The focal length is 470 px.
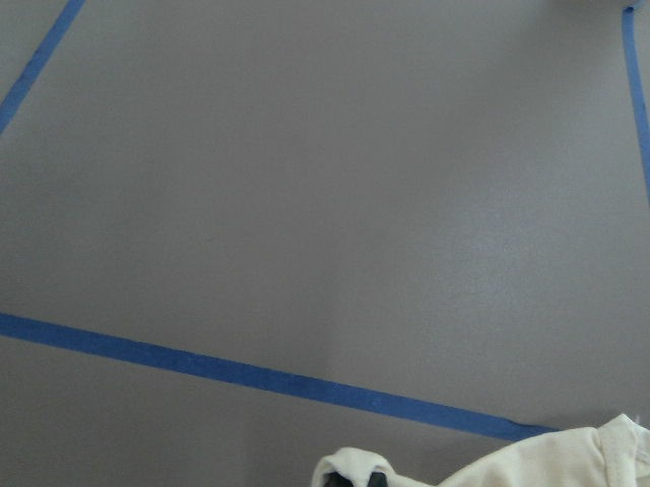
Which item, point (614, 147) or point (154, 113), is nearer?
point (154, 113)

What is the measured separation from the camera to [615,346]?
0.830ft

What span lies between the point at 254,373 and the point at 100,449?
7.1cm

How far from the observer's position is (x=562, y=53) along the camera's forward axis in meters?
0.352

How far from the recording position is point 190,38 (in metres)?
0.312

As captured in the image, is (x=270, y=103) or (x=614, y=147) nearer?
(x=270, y=103)

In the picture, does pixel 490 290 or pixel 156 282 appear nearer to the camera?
pixel 156 282

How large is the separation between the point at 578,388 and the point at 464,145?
6.10 inches

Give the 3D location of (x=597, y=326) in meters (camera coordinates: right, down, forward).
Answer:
(0.148, 0.044, 0.257)

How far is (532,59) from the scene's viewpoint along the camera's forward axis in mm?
345

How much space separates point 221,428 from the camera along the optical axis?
210mm

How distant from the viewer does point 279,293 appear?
24.1 cm

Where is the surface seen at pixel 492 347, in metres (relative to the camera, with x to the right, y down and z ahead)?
(0.086, 0.052, 0.244)

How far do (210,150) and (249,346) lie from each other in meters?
0.118

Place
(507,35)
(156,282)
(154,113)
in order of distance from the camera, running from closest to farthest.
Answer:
1. (156,282)
2. (154,113)
3. (507,35)

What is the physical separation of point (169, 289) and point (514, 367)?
0.178 meters

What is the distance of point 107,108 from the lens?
0.915 feet

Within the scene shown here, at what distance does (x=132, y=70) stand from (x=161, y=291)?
0.150 m

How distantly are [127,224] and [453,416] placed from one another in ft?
0.625

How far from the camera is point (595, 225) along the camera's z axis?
0.286 metres

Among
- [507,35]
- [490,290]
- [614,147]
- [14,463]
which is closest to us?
[14,463]

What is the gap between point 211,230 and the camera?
25.2cm

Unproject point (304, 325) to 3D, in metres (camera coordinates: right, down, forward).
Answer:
(-0.011, 0.039, 0.236)
